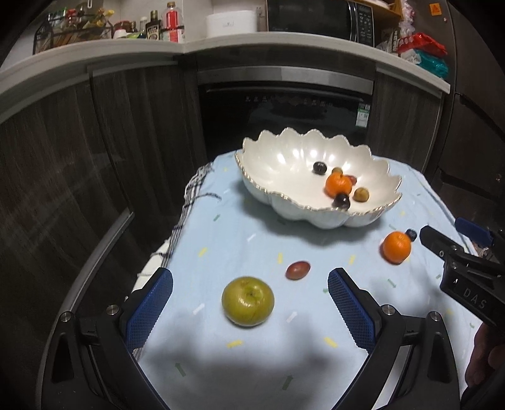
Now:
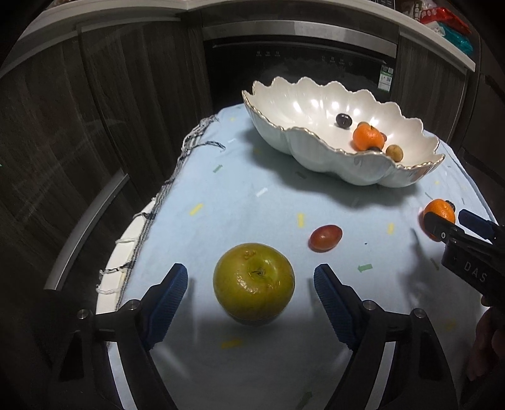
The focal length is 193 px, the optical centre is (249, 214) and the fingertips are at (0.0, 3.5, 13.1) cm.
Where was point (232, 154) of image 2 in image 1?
[227, 204]
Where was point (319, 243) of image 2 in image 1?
[292, 274]
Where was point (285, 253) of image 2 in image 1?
[267, 282]
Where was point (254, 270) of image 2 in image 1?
[248, 292]
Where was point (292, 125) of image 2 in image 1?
[274, 184]
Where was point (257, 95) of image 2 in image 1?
[246, 152]
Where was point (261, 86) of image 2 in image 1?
[250, 142]
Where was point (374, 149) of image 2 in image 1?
[341, 195]
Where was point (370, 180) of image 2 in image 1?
[333, 225]
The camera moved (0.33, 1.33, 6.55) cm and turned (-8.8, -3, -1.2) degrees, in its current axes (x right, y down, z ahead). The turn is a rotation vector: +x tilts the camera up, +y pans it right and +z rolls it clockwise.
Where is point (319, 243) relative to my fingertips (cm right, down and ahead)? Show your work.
Same point in image 1: (292, 274)
Lens distortion: small
Corrected for the turn = (292, 274) rotated by (8.8, 3, 1.2) degrees = (300, 244)
Parallax in x = 300 - 319 = -19 px
Pixels from centre = 300 - 249 = 51 px
Depth = (focal length * move right - pixels from centre * move ahead) / parallax = (193 * 0.33 - 51 * 6.55) / (-19) = (63.69 - 334.05) / (-19) = -270.36 / (-19) = 14.2 cm
Right of the camera: about 5.4 cm
Down from the camera: about 2.2 cm
Offset = (right, down, depth) - fingertips = (5.4, 2.2, 14.2) - (0.0, 3.5, 13.1) = (5.4, -1.3, 1.1) cm
Between the fingers? no
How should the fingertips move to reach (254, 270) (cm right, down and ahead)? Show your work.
Same point in image 1: (248, 292)
Lens distortion: too large to triangulate
Estimated depth: about 9.7 cm
Right of the camera = (x - centre x) * depth / focal length = (254 - 249) * 9.7 / 193 = 0.3 cm
Down from the camera = (y - centre y) * depth / focal length = (270 - 214) * 9.7 / 193 = 2.8 cm
Offset = (right, down, depth) - fingertips = (0.3, 2.8, 9.7) - (0.0, 3.5, 13.1) = (0.3, -0.7, -3.4) cm
Between the fingers? maybe
